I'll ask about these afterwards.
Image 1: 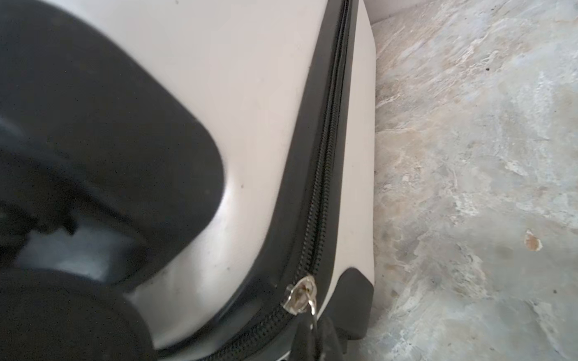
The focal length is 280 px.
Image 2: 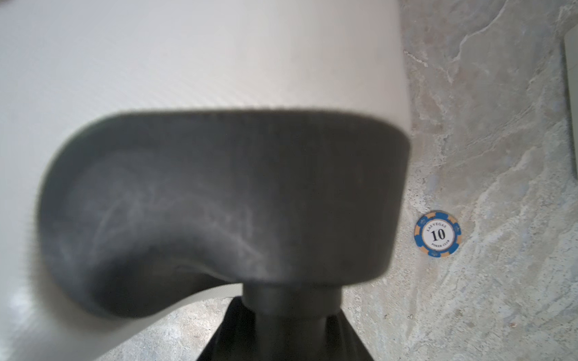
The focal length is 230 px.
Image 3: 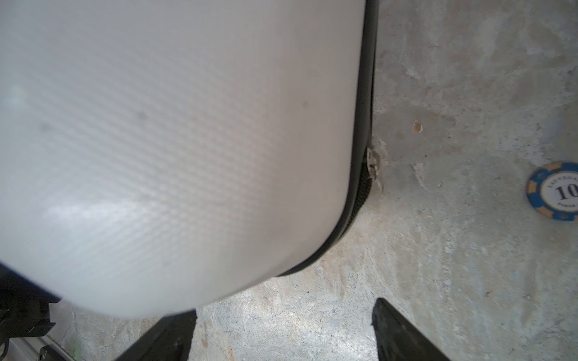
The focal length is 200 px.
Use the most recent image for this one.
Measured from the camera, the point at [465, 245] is 17 cm away.
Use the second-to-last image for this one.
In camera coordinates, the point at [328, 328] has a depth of 6 cm.
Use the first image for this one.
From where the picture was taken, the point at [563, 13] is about 22 cm away.
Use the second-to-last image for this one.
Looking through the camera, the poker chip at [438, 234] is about 22 cm away.
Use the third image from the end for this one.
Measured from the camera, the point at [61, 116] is 6 cm away.
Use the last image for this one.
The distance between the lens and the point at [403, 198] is 19 cm.
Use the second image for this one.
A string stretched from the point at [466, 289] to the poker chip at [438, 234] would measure 6 cm.
